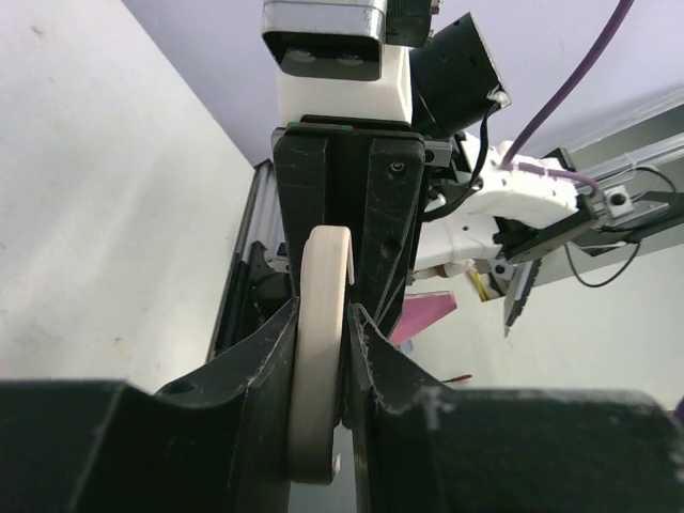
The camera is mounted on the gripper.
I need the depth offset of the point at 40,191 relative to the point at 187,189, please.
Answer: -19.0 cm
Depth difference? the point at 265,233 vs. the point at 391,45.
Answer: 52.1 cm
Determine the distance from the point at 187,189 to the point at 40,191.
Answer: 20.2 cm
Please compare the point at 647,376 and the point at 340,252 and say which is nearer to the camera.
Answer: the point at 340,252
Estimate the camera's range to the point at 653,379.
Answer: 201.4 cm
